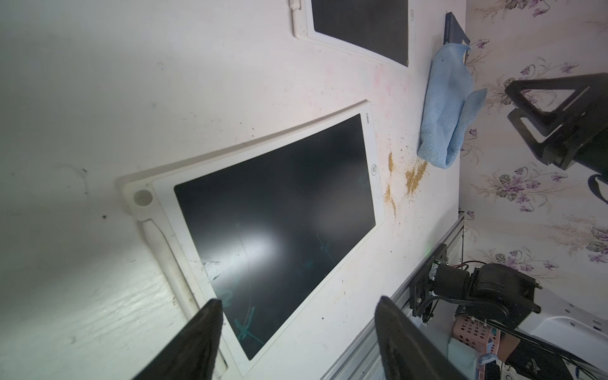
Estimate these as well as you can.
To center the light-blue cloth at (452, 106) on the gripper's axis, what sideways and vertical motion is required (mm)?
Right 277 millimeters, up 37 millimeters.
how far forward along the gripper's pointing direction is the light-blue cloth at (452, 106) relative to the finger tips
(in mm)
344 millimeters.
